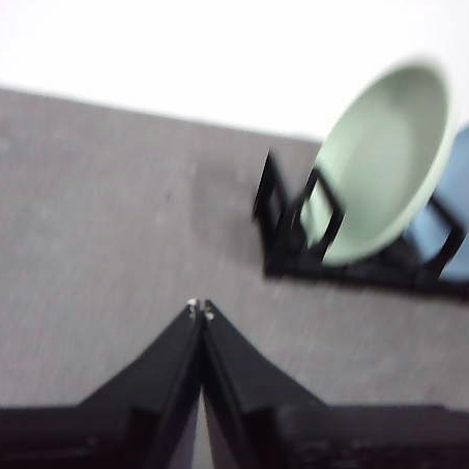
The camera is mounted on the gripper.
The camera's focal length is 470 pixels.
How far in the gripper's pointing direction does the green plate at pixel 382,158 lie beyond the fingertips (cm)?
35.2
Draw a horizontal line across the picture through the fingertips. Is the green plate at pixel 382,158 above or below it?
above
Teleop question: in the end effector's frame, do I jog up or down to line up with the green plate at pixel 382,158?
down
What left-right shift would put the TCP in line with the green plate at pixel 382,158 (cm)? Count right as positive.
18.3
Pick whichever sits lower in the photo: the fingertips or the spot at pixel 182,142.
the fingertips
